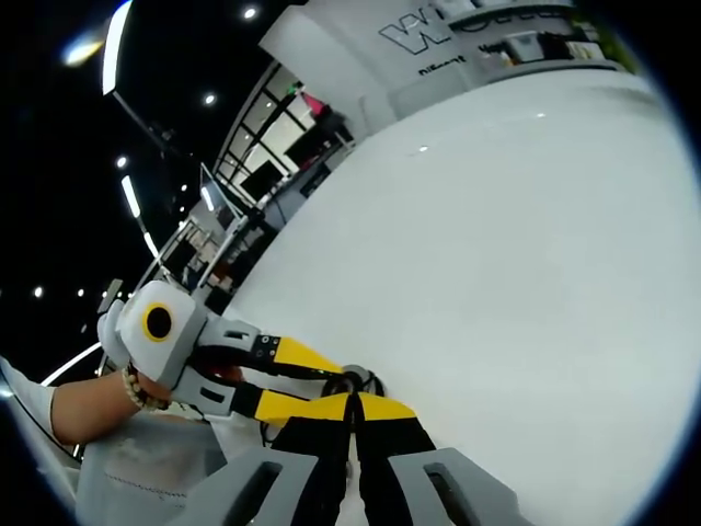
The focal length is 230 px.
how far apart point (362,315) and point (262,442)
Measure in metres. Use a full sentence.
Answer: The distance separating point (362,315) and point (262,442) is roughly 0.156 m.
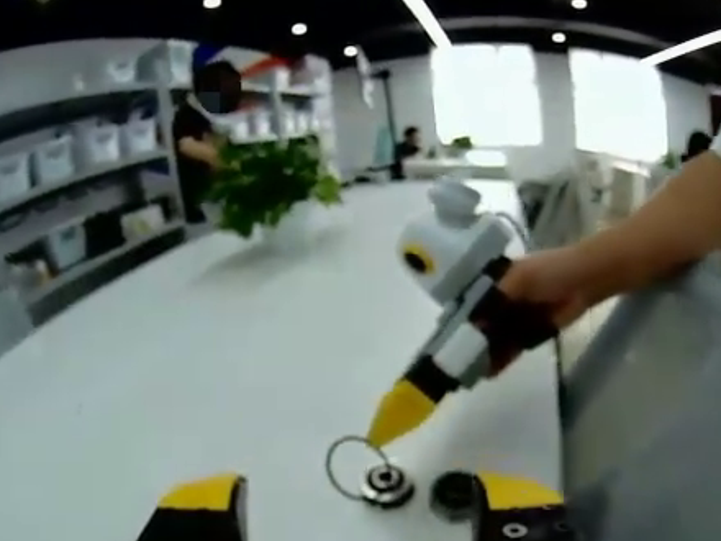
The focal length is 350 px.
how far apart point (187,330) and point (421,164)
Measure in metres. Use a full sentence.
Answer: The distance separating point (187,330) and point (421,164) is roughly 3.217 m.
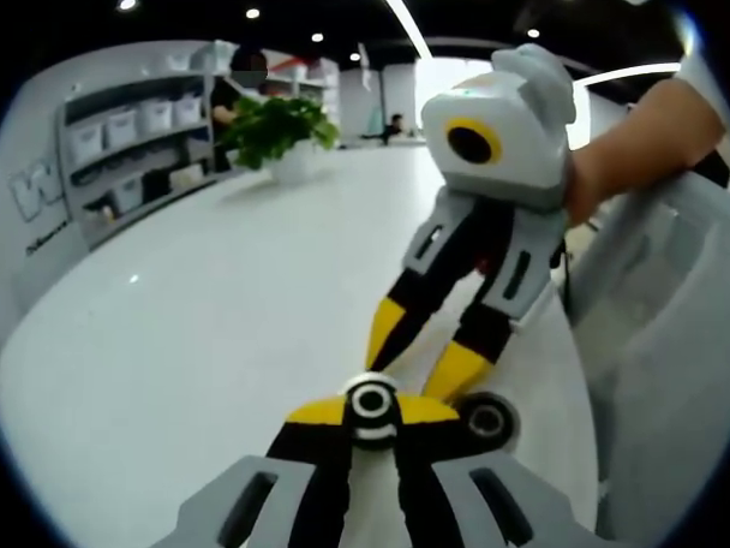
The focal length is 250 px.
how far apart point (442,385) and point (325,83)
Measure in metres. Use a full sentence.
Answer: The distance separating point (442,385) and point (325,83) is roughly 4.589 m.
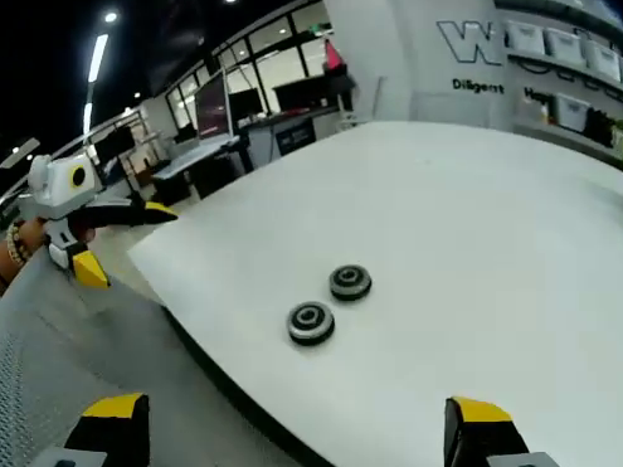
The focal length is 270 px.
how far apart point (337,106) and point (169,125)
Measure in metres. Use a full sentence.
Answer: The distance separating point (337,106) and point (169,125) is roughly 3.787 m.
